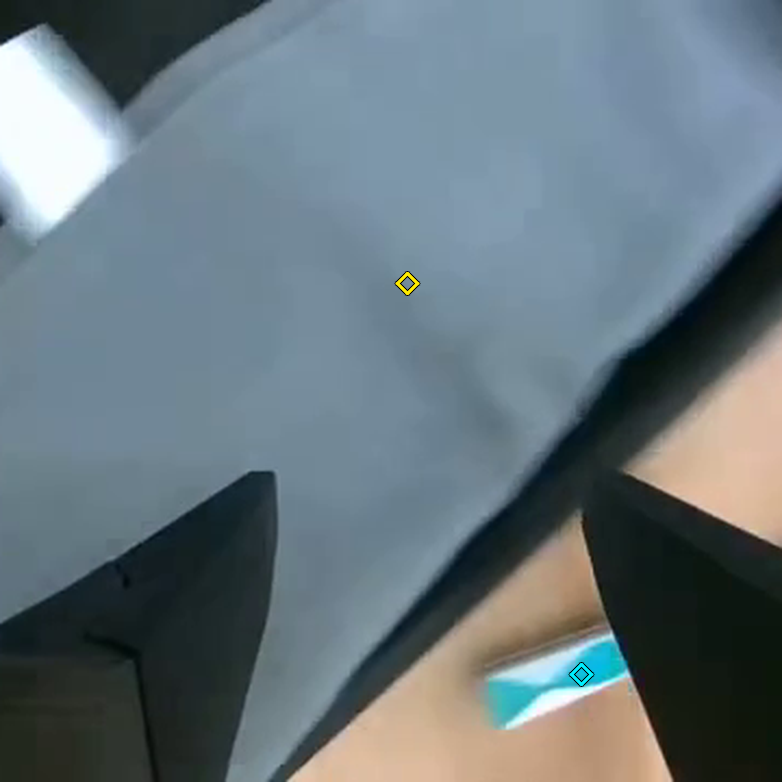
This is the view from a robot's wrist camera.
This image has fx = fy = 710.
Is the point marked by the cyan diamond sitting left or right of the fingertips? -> right
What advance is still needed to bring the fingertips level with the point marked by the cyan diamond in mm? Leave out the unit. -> 47
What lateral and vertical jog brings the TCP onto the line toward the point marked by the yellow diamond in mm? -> 4 left; 15 up
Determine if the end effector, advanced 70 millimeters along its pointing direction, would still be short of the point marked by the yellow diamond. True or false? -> True.
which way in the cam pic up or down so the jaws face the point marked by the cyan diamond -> down
